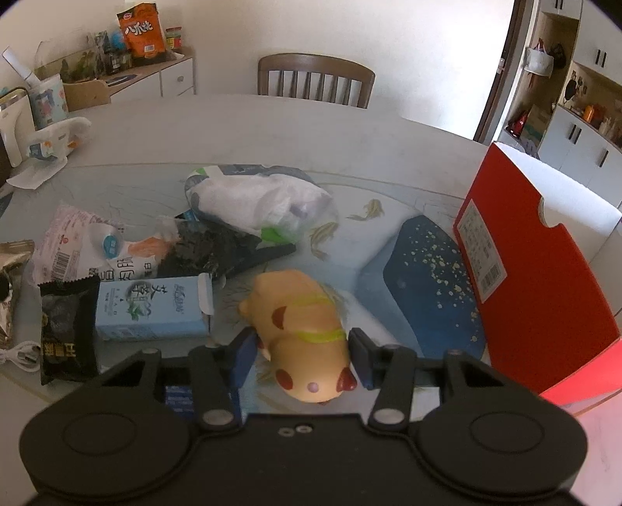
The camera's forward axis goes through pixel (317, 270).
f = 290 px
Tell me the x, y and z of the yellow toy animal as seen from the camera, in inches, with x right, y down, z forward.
(-0.2, 0.9, 5.0)
